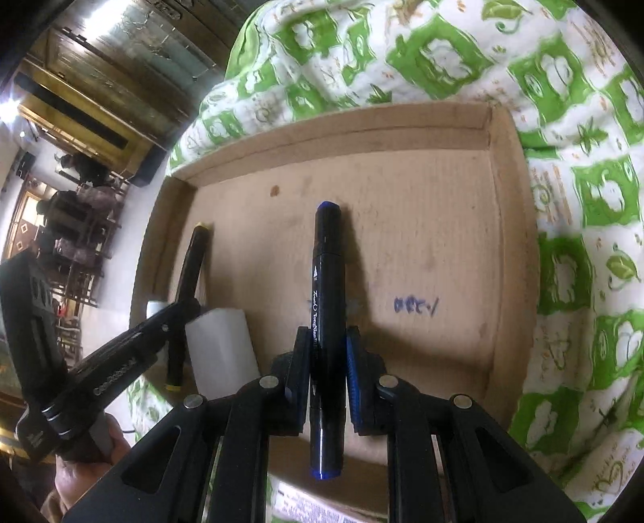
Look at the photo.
A string stretched from the spot at pixel x=428, y=353 to the spot at pixel x=264, y=89 would measure 9 inches.
The depth at the spot at pixel x=194, y=104 is 48 inches.
The distance from the camera to the spot at pixel x=269, y=149 is 7 inches.
The distance between the lens and the spot at pixel x=428, y=353 is 4 inches.
Relative to the spot at pixel x=494, y=380, the spot at pixel x=186, y=318 is further back by 3 inches.
Of the spot at pixel x=264, y=89 and the spot at pixel x=414, y=301, the camera is farther from the spot at pixel x=264, y=89.
